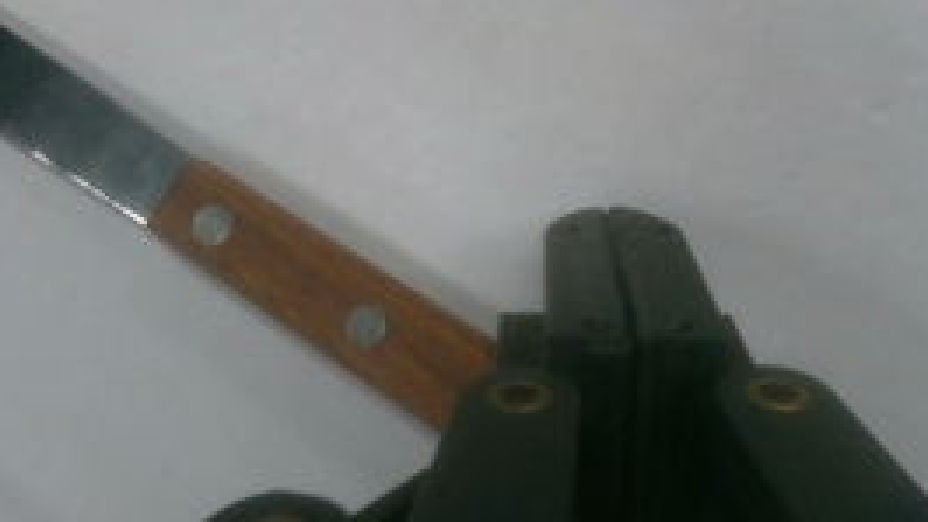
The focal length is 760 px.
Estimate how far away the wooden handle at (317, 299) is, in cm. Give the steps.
Real size ≈ 1.1 cm
Edges: (298, 330), (349, 250)
Size in pixels = √((349 - 298)² + (330 - 250)²) = 95 px
Distance = focal length · real size / size in pixels = 760 · 1.1 / 95 = 8.8 cm
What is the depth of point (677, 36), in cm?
12.2
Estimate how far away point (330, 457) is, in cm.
11.7
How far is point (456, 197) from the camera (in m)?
0.121
